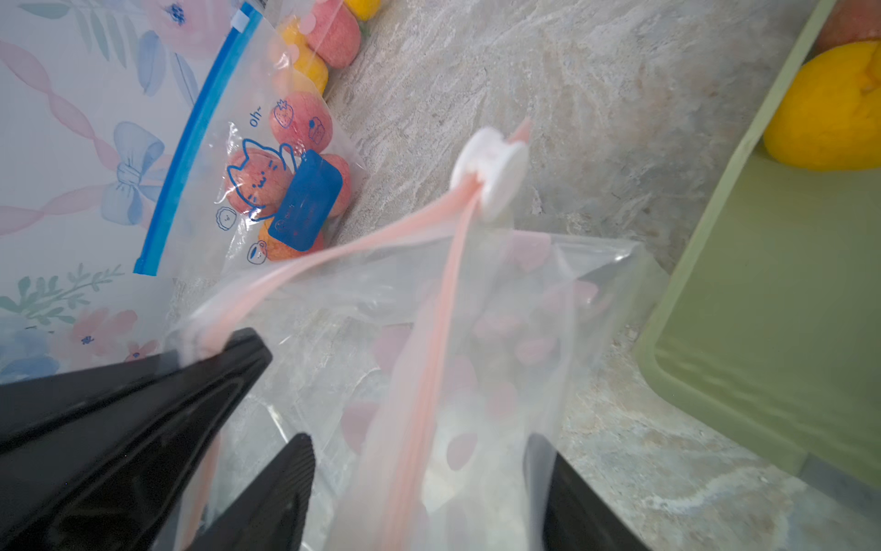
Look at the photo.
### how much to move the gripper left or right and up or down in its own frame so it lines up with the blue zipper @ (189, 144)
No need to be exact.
Left: 20 centimeters and up: 6 centimeters

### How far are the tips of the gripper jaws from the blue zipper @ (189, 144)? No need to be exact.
Approx. 30 centimeters

